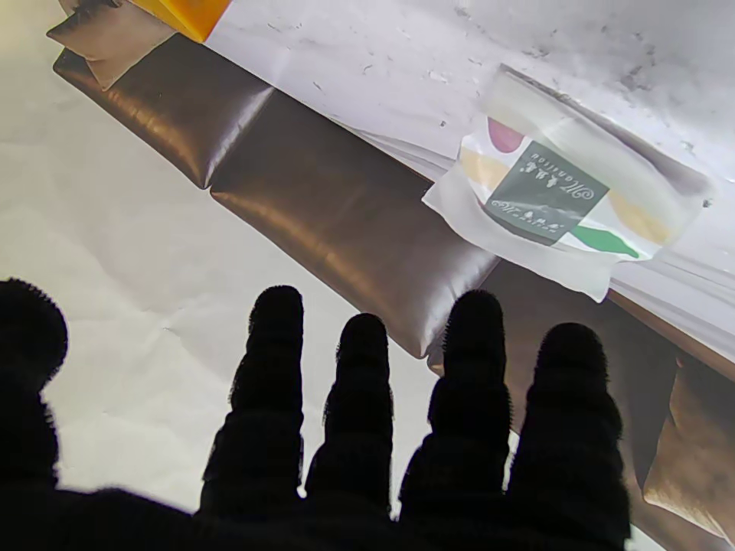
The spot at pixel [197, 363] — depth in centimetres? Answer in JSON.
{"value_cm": 56.2}
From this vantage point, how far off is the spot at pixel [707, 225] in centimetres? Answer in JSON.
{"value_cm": 23.2}
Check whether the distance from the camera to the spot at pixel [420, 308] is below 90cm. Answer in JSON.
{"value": true}
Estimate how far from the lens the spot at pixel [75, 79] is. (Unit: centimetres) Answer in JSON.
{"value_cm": 66.1}
